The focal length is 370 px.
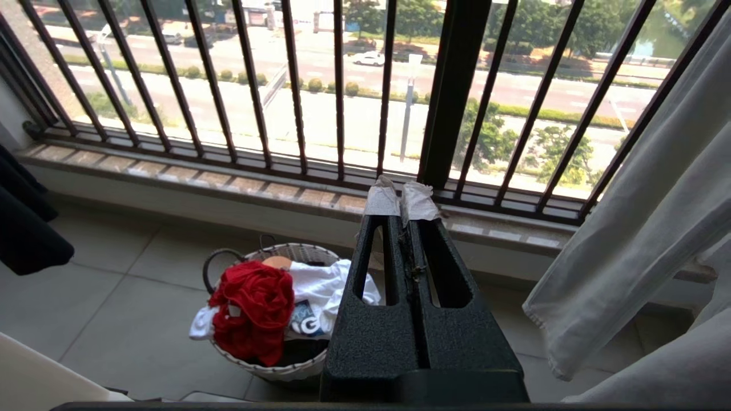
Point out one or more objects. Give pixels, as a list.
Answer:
- red shirt (254, 309)
- basket (287, 371)

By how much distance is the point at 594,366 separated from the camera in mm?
1086
